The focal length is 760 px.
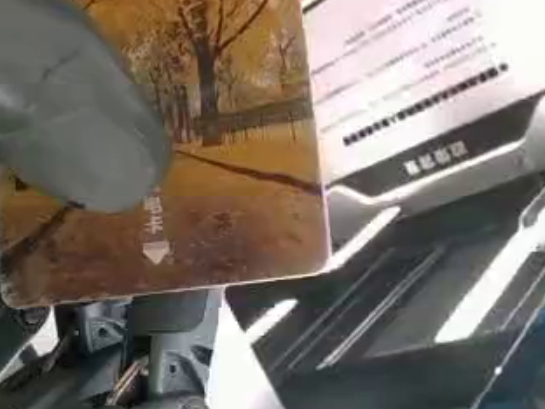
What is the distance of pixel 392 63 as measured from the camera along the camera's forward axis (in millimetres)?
6448

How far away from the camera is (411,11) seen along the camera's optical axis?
632.5 cm

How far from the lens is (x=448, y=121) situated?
642.9 centimetres

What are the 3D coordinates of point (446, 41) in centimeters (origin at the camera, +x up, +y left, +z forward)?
(126.4, -131.4, 629.7)

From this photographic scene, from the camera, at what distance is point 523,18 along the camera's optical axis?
6.104m

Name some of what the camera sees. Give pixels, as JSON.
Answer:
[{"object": "card", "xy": [166, 76]}]

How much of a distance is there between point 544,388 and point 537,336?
0.232 metres

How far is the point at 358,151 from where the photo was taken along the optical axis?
6680mm

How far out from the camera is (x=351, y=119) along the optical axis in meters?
6.648

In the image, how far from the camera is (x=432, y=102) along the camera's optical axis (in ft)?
21.089

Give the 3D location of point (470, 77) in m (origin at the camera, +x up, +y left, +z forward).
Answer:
(0.976, -1.505, 6.308)

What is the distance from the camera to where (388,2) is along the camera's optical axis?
250.43 inches
